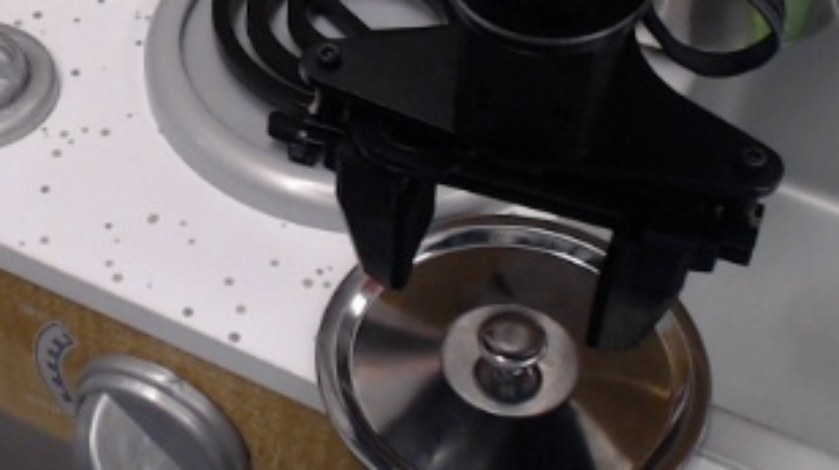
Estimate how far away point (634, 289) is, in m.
0.358
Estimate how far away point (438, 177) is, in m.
0.371
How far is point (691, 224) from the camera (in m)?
0.345
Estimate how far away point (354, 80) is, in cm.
35.8
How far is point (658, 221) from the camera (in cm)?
34.6
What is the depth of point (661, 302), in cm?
35.8
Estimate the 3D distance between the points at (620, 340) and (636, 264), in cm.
3.3
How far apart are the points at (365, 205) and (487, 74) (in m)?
0.056
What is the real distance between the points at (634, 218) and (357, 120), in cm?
6.3
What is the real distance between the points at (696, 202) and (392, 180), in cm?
6.4
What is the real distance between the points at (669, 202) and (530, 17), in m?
0.066
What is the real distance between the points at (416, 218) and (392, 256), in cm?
1.6
